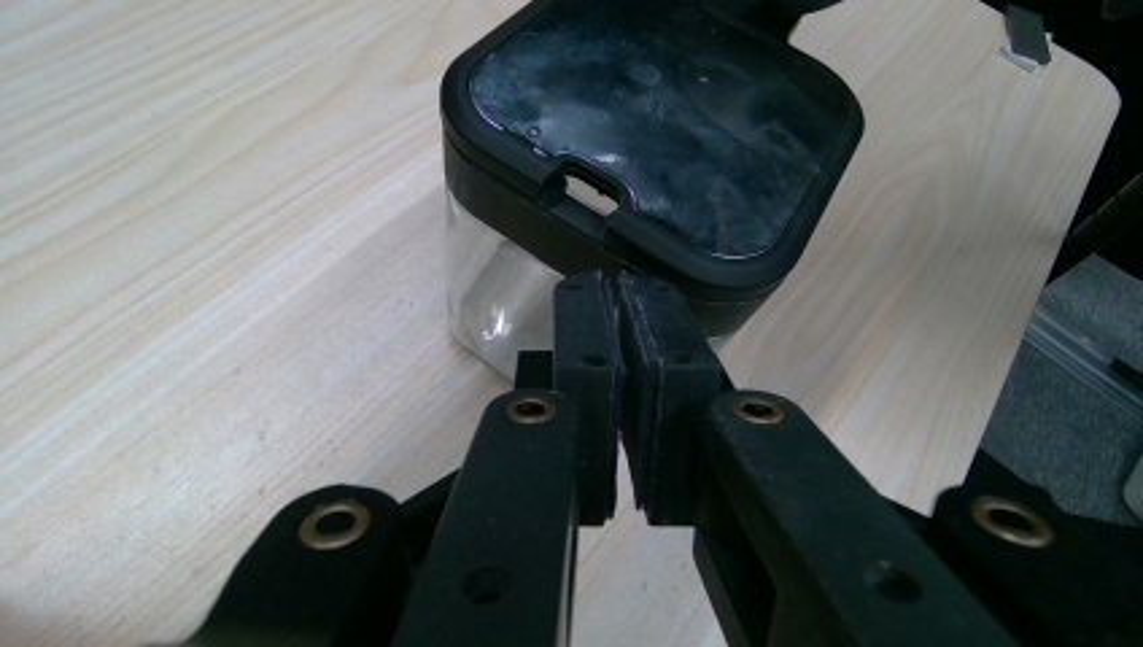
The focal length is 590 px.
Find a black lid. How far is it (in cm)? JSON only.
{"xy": [637, 95], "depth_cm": 11.3}
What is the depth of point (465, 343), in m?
0.172
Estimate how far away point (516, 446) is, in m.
0.068
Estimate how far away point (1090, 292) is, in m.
1.132
